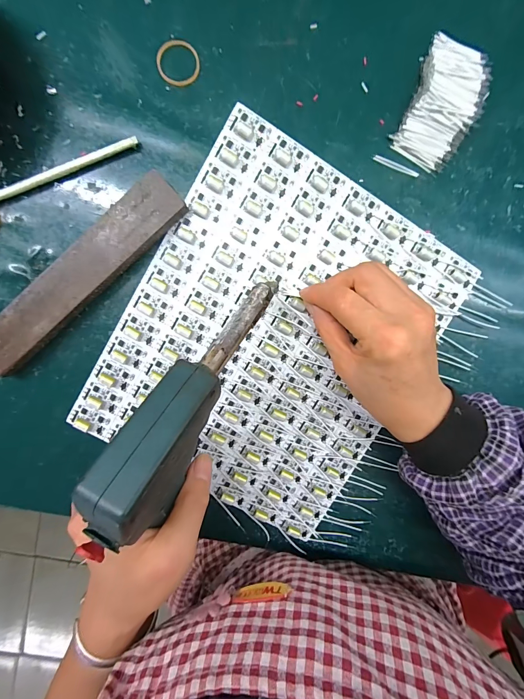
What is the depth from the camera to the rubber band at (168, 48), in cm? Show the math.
Edges: (179, 39), (179, 88)
Actual span across the view ≈ 3.6 cm
Span in the image = 88 - 39 = 49 px
Focal length ≈ 310 px
Distance from the camera = focal length * actual span / span in the image = 310 * 3.6 / 49 = 22.8 cm
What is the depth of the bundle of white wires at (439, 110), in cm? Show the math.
Edges: (468, 46), (416, 166)
Actual span across the view ≈ 10.0 cm
Span in the image = sqrt((468 - 416)^2 + (166 - 46)^2) = 131 px
Distance from the camera = focal length * actual span / span in the image = 310 * 10.0 / 131 = 23.7 cm
